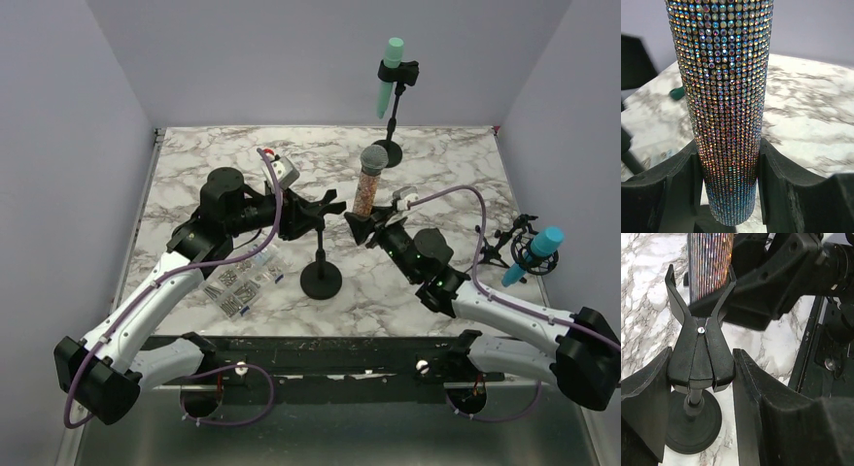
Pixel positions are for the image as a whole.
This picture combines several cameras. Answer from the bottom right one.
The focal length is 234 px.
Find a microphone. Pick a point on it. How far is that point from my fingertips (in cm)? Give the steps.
Where the fingertips would meet: pixel (705, 355), depth ≈ 14.9 cm
Microphone: pixel (712, 234), depth ≈ 17.5 cm
Forward = object depth - fingertip depth = 17.5 - 14.9 = 2.6 cm
Right of the fingertips ≈ 0.4 cm
Down from the fingertips ≈ -8.8 cm
Total distance = sqrt(forward^2 + right^2 + down^2) = sqrt(2.6^2 + 0.4^2 + (-8.8)^2) = 9.2 cm
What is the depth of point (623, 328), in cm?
45.6
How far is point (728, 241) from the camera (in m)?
0.18
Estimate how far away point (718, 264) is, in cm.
19.5
